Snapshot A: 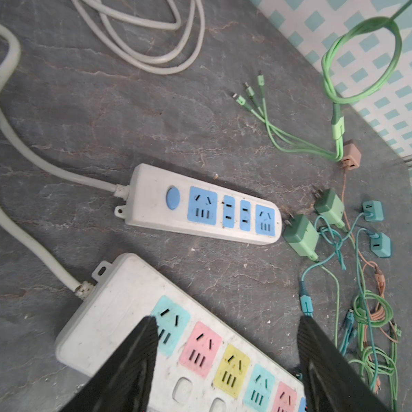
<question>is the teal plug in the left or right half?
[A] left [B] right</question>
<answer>[B]</answer>
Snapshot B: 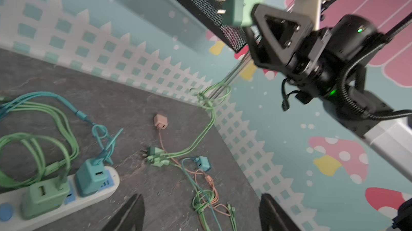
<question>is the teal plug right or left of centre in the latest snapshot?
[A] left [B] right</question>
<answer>[A]</answer>
